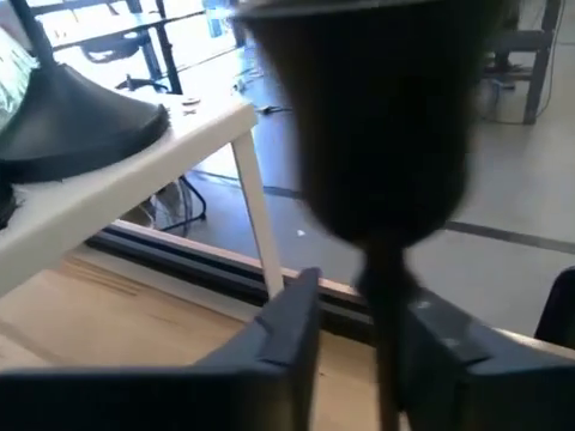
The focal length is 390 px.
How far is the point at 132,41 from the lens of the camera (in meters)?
2.543

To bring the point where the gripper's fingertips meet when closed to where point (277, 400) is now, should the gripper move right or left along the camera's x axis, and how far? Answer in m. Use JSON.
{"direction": "left", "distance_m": 0.021}

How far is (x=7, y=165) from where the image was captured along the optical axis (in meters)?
0.145

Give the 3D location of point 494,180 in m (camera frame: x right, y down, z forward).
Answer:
(1.058, -0.181, 1.905)

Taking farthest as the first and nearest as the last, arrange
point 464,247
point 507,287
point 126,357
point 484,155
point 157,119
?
point 484,155, point 464,247, point 507,287, point 126,357, point 157,119

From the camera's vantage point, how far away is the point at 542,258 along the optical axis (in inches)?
55.50

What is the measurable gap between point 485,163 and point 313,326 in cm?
227.7

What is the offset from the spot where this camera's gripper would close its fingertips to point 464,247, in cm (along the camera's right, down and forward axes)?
(70.6, 11.2, 143.0)

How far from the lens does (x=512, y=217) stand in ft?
5.343

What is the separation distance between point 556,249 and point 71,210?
1.732 m

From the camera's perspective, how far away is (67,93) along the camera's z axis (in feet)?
0.530

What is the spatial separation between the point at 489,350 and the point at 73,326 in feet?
1.050

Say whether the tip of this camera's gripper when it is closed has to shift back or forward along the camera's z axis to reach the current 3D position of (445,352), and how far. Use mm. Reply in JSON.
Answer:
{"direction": "back", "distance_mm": 45}

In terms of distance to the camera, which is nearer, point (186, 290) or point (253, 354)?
point (253, 354)

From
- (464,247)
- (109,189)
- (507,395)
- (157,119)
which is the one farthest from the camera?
(464,247)

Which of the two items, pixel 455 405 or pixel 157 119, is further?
pixel 157 119

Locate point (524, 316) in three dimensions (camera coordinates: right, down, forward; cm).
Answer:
(76.8, 32.9, 119.8)

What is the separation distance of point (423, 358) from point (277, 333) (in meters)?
0.029

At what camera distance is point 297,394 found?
6.6 centimetres

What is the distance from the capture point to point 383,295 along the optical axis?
0.088 m

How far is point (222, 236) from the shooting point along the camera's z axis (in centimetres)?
175.9

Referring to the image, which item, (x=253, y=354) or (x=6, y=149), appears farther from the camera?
(x=6, y=149)

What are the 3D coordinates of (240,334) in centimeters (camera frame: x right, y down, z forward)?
(-0.8, 2.1, 6.9)

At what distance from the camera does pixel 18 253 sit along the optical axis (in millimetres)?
115

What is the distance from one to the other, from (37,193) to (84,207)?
22mm

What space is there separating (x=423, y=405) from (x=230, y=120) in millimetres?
145

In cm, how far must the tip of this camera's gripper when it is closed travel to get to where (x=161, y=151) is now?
9.4
